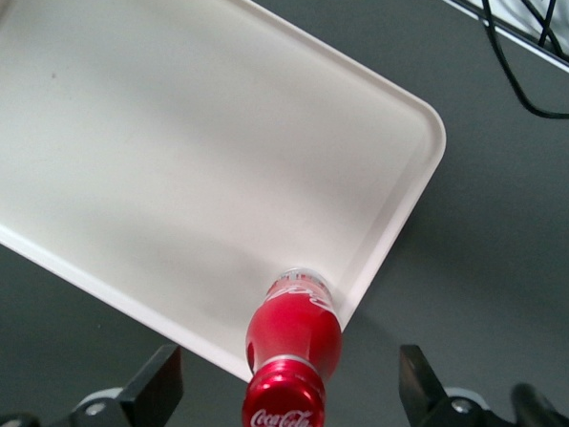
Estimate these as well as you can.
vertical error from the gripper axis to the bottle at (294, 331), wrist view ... 0.001 m up
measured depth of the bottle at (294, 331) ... 0.172 m
